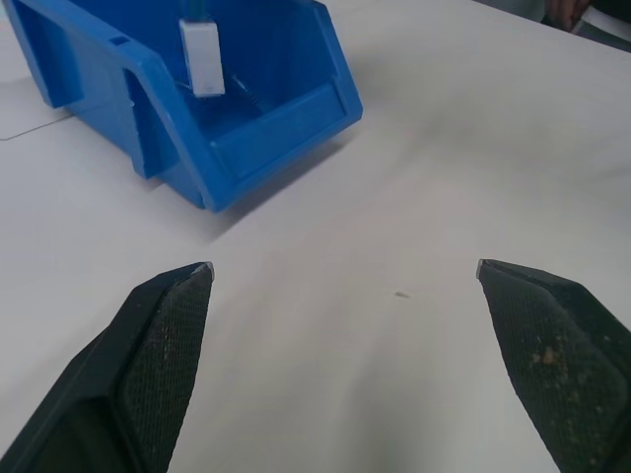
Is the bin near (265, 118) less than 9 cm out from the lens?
no
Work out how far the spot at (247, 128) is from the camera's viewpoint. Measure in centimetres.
19.4 cm or so.
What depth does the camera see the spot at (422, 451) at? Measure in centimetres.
The depth is 14.0 cm.
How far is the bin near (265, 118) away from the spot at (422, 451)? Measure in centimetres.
I'd say 16.7 cm.
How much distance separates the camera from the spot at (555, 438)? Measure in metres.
I'd say 0.071 m.
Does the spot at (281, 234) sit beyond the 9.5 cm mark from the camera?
yes
